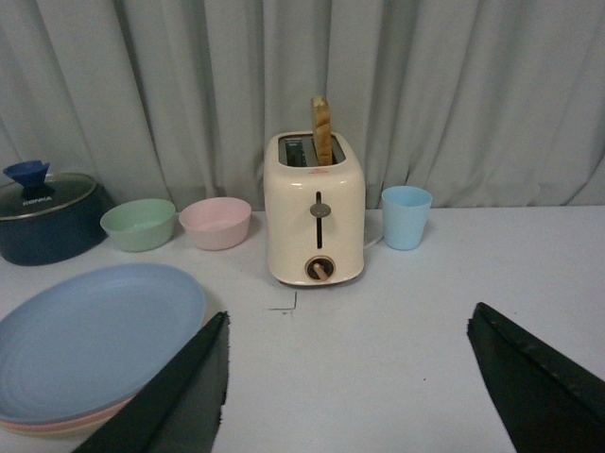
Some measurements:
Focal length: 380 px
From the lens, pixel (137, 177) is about 67.4 centimeters away.
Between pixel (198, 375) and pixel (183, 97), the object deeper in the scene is pixel (183, 97).
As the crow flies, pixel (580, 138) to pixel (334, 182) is 47.7 centimeters.
